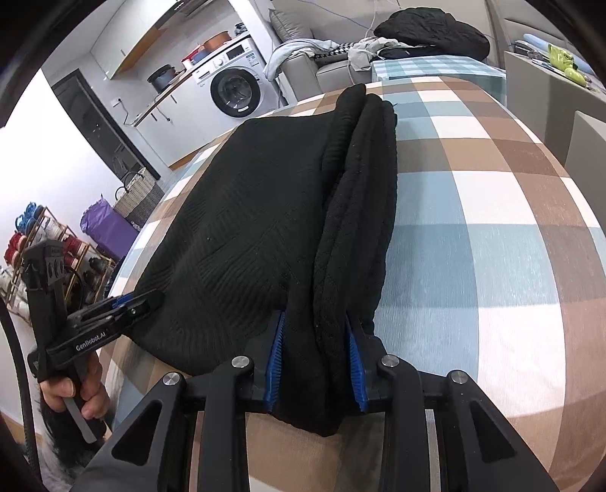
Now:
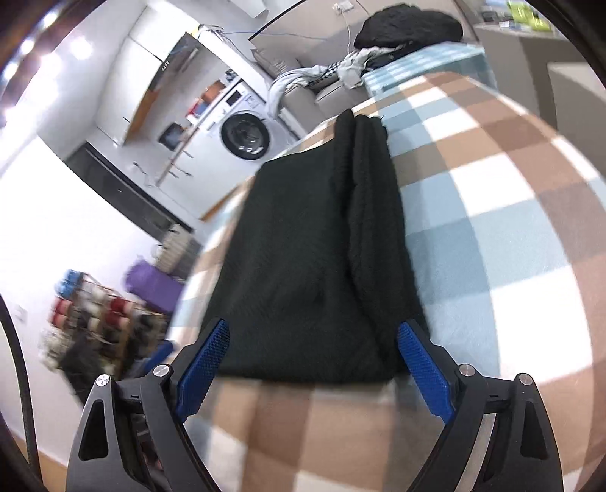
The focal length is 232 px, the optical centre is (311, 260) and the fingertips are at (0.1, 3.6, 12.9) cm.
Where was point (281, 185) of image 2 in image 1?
[260, 147]
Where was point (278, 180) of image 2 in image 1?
[257, 141]
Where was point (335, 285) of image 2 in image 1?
[292, 286]
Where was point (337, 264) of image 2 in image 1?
[301, 257]
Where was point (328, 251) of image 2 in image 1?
[295, 237]
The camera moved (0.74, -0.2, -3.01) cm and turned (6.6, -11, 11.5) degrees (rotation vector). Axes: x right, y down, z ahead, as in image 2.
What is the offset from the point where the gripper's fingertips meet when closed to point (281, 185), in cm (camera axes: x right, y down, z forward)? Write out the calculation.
Same point in image 1: (260, 147)
Lens distortion: too large to triangulate
Depth by eye ≈ 30.0 cm
Right of the camera ≈ -4.1 cm
Down from the camera ≈ -10.2 cm
From the fingertips = (right, down, depth) − fingertips = (-4.1, -10.2, 30.0) − (0.1, 3.6, 12.9) = (-4.2, -13.8, 17.1) cm
If I closed now, would that point be between the fingertips? no
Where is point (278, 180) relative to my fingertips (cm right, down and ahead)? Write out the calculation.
Same point in image 1: (257, 141)
Lens distortion: too large to triangulate
Depth by eye ≈ 31.4 cm
Right of the camera ≈ -4.8 cm
Down from the camera ≈ -11.4 cm
From the fingertips = (right, down, depth) − fingertips = (-4.8, -11.4, 31.4) − (0.1, 3.6, 12.9) = (-4.9, -15.0, 18.5) cm
If I closed now, would that point be between the fingertips? no
